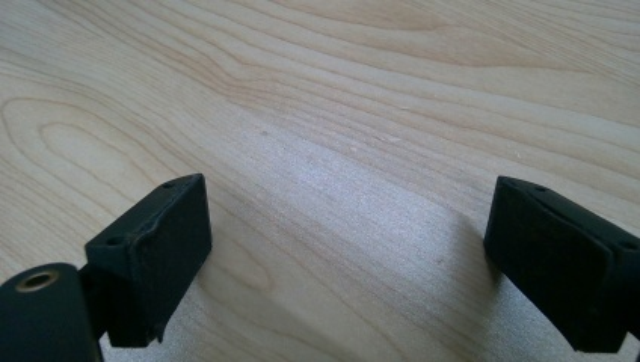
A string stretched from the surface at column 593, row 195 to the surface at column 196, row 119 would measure 13.9 cm.
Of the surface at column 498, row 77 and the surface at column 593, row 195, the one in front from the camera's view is the surface at column 593, row 195.
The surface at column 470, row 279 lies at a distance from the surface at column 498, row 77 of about 8.3 cm.
